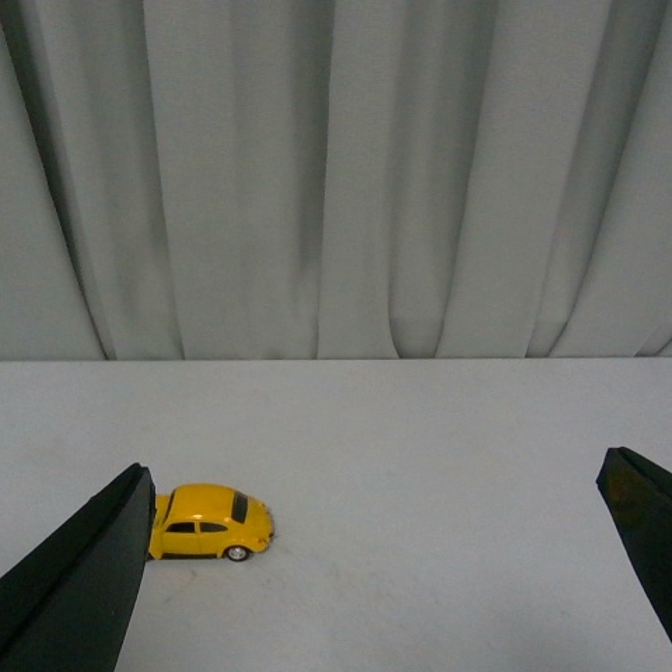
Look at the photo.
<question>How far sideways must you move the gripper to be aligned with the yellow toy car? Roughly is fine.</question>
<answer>About 7 cm to the left.</answer>
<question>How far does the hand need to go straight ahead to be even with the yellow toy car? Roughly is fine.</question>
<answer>19 cm.</answer>
